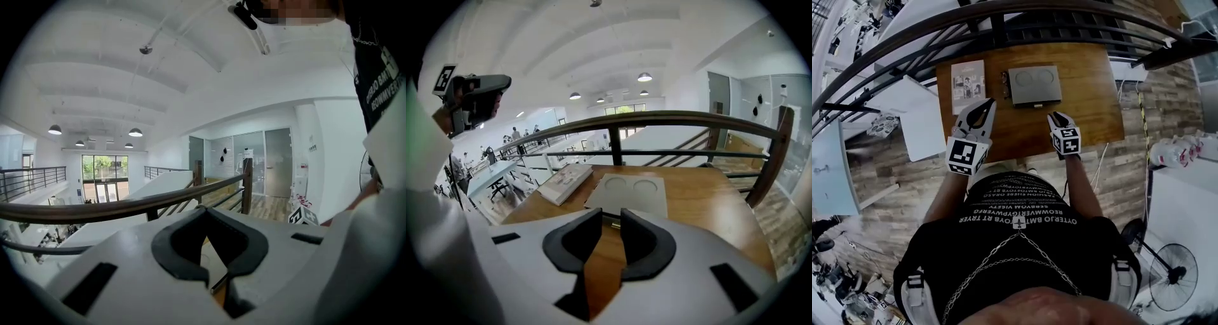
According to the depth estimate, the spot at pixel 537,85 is 342.7 centimeters from the camera.
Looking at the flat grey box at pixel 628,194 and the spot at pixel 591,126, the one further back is the spot at pixel 591,126.
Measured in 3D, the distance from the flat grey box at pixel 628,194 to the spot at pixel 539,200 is 40.8 centimeters.
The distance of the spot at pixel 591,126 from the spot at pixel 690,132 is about 208.3 centimeters.
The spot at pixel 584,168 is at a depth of 51.8 centimeters.
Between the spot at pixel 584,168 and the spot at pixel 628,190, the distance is 29.7 centimeters.
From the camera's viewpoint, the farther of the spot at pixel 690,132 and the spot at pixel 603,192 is the spot at pixel 690,132.
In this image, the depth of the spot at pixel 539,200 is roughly 37.8 centimeters.
